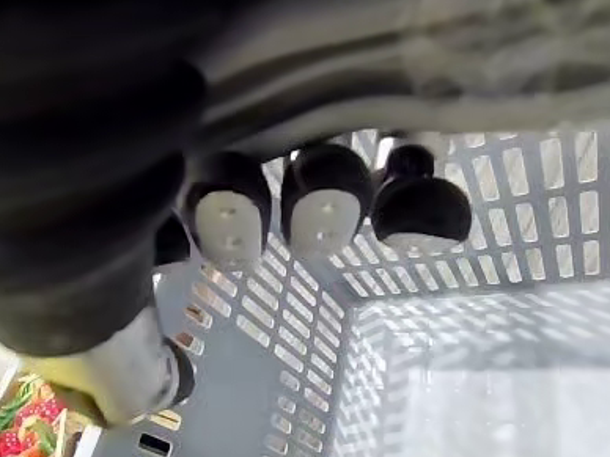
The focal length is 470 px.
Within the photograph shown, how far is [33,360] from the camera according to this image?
76 mm

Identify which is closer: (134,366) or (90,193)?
(90,193)

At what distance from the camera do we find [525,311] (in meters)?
0.339

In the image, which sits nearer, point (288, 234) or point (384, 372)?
point (288, 234)

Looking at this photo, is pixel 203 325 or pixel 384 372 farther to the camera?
pixel 384 372

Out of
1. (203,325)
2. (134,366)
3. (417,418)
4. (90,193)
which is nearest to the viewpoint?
(90,193)

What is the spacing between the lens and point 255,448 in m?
0.257

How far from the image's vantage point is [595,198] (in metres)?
0.274

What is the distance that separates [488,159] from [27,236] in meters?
0.241

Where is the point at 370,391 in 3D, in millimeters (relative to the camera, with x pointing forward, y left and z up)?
(345, -46, -117)

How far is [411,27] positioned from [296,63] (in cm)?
1.6

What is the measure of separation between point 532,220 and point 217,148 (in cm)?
24.8

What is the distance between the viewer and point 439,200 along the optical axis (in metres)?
0.114

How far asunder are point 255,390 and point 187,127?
0.225 metres

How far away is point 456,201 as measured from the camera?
11.5cm

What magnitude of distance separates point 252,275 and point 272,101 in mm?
203

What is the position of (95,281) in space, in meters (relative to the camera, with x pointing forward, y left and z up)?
(0.066, 0.031, -0.008)

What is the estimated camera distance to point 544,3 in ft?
0.233

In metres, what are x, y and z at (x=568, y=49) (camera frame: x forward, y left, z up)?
(0.076, -0.036, 0.025)

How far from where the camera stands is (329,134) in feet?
0.302

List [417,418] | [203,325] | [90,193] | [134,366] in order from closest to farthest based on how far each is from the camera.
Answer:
[90,193]
[134,366]
[203,325]
[417,418]

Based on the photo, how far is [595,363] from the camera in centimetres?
30.6

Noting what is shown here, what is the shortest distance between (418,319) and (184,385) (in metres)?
0.264
